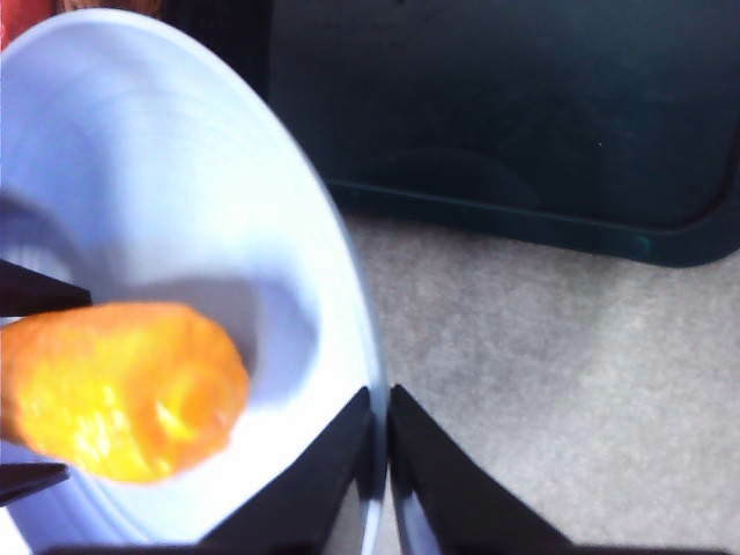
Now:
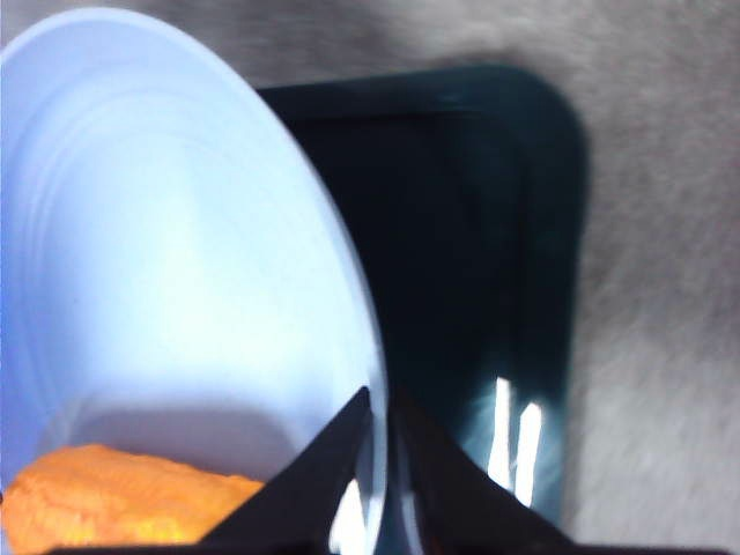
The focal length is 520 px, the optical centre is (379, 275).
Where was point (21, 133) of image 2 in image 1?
out of view
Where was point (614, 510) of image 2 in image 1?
out of view
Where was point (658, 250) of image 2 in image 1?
out of view
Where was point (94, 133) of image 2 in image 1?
out of view
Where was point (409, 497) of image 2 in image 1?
on the gripper
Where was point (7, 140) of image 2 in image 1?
out of view
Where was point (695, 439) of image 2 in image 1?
out of view
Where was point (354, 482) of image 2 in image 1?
on the gripper
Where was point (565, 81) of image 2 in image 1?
out of view
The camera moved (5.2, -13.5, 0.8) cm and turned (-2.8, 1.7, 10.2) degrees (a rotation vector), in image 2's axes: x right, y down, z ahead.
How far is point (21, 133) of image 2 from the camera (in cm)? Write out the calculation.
Same point in image 1: out of view, so can't triangulate
Depth ≈ 16.3 cm
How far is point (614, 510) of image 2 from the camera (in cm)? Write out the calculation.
Same point in image 1: out of view, so can't triangulate
Depth ≈ 13.3 cm
